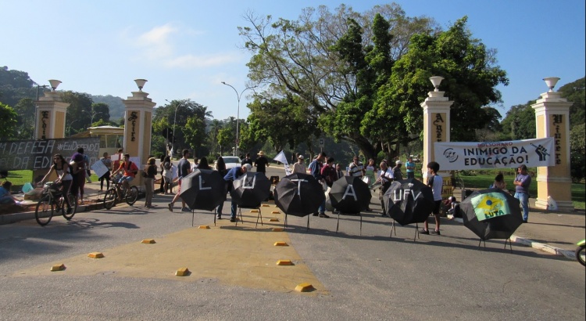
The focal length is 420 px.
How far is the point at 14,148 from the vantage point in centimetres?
1527

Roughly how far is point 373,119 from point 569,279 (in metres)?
20.8

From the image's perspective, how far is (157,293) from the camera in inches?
202

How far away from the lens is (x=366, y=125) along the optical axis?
27125 millimetres

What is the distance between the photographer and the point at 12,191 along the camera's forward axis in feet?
48.8

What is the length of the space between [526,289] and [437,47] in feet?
65.4

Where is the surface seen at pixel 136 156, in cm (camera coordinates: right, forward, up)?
(-666, 1797, 15)

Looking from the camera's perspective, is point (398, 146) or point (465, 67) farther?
point (398, 146)

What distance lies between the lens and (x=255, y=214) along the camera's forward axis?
1278 cm

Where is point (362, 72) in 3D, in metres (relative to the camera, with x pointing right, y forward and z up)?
(4.94, 29.88, 6.21)

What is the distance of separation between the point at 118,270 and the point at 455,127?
20.0m

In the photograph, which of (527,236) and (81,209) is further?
(81,209)

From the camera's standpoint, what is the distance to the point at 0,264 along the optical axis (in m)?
6.42

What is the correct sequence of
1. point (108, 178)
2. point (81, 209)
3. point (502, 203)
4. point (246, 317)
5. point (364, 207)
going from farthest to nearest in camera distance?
point (108, 178) → point (81, 209) → point (364, 207) → point (502, 203) → point (246, 317)

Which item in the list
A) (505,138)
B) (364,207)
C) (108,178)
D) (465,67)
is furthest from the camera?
(505,138)

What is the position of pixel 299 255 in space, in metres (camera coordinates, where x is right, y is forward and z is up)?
(0.12, 7.48, -1.68)

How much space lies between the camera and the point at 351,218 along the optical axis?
12719mm

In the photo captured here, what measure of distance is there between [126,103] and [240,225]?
406 inches

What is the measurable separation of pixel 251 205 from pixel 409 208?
12.0 ft

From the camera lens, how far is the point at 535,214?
14062mm

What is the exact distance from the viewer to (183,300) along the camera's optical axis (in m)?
4.94

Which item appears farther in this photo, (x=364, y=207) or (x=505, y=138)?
(x=505, y=138)

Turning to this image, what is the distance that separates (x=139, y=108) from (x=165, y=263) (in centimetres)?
1290
